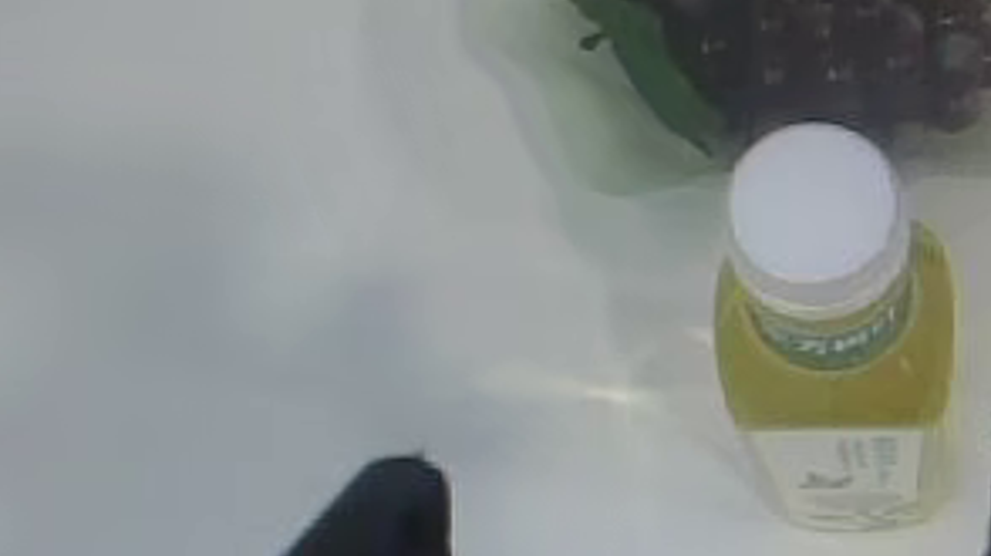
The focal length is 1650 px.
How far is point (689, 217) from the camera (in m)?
0.58
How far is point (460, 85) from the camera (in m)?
0.62
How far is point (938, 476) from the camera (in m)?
0.49
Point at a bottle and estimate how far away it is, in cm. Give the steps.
Location: (834, 335)
Edge pixels: (716, 326), (952, 326)
Span in the image = 952 − 716 = 236 px
Physical span ≈ 5.9 cm
Depth = focal length × physical span ÷ span in the image = 1650 × 5.9 ÷ 236 = 41.2 cm
